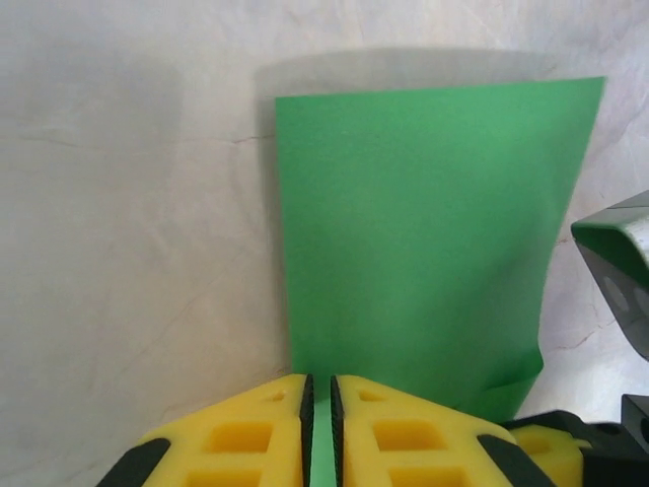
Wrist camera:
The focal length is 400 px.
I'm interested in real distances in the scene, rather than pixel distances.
direct distance the spot at pixel (543, 468)–the spot at pixel (144, 146) = 12 centimeters
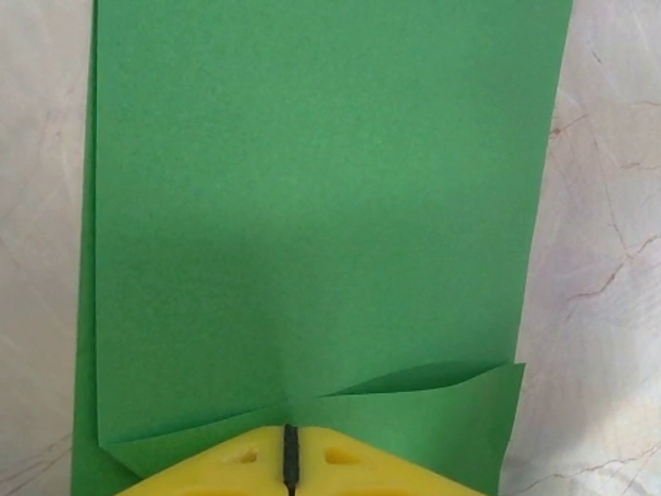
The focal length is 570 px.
direct distance the spot at pixel (0, 362)–the spot at pixel (544, 360) = 13 centimeters
